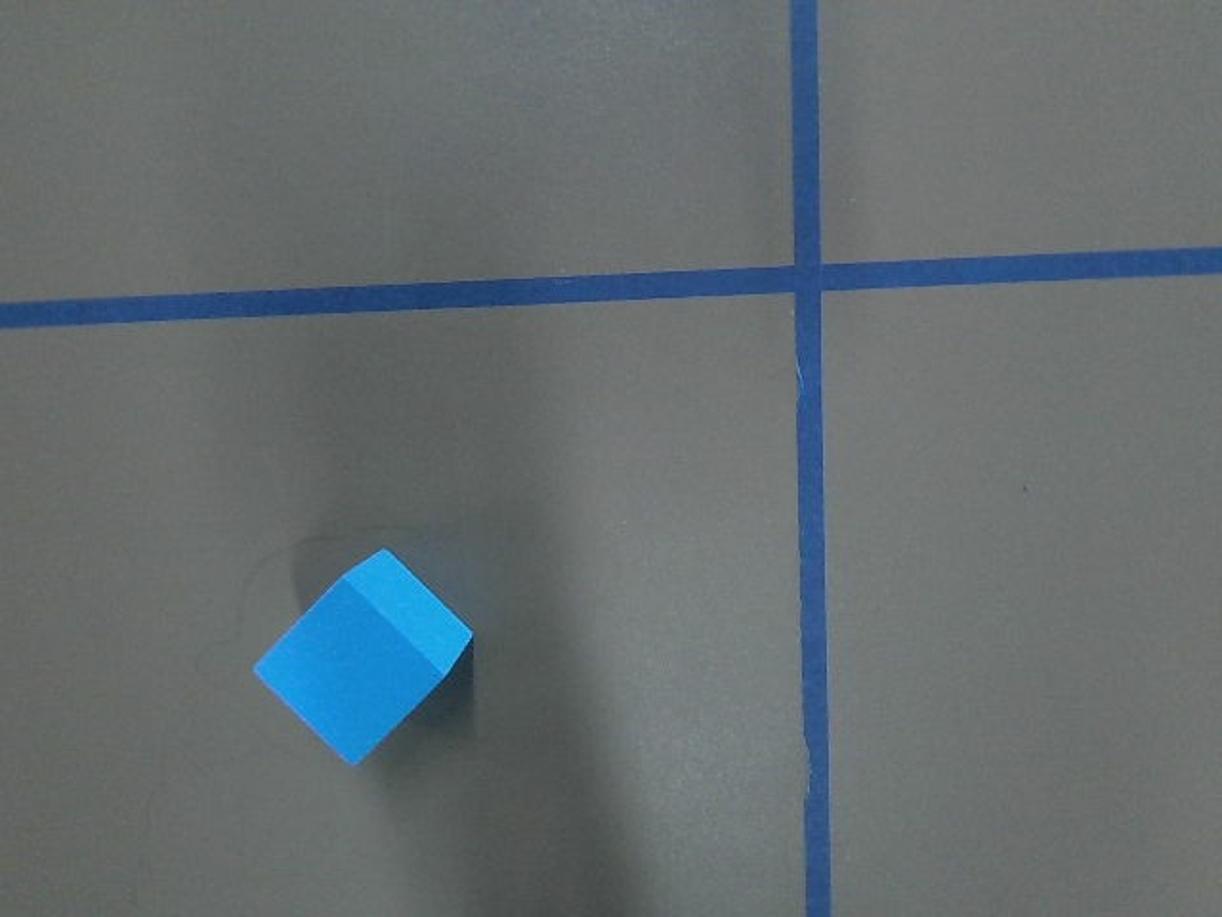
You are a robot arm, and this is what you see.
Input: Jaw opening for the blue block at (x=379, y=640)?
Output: About 6.5 centimetres
